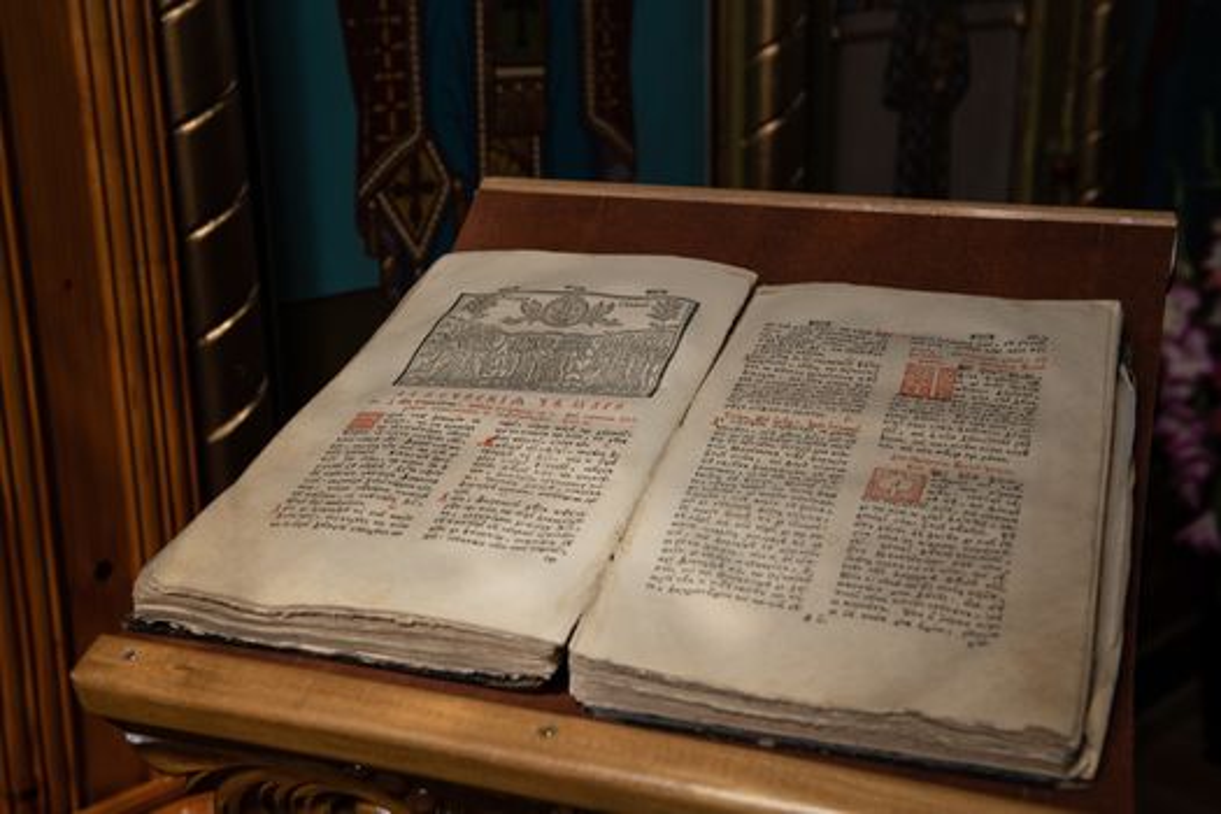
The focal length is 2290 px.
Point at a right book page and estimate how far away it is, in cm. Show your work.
Location: (880, 512)
Endpoints: (573, 647), (1112, 415)
Size in the image = sqrt((1112 - 573)^2 + (647 - 415)^2) = 587 px
Physical size ≈ 24.8 cm
Distance from the camera = focal length * physical size / size in the image = 2290 * 24.8 / 587 = 96.7 cm
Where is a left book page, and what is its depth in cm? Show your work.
Location: (457, 466)
Endpoints: (145, 624), (740, 270)
Size in the image = sqrt((740 - 145)^2 + (624 - 270)^2) = 692 px
Physical size ≈ 31.3 cm
Distance from the camera = focal length * physical size / size in the image = 2290 * 31.3 / 692 = 103.6 cm
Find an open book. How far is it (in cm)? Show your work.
Location: (708, 510)
Endpoints: (212, 503), (1126, 531)
Size in the image = sqrt((1126 - 212)^2 + (531 - 503)^2) = 914 px
Physical size ≈ 39.6 cm
Distance from the camera = focal length * physical size / size in the image = 2290 * 39.6 / 914 = 99.2 cm
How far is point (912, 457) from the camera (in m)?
0.993
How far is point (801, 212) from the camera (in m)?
1.187
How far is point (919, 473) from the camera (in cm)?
98.3
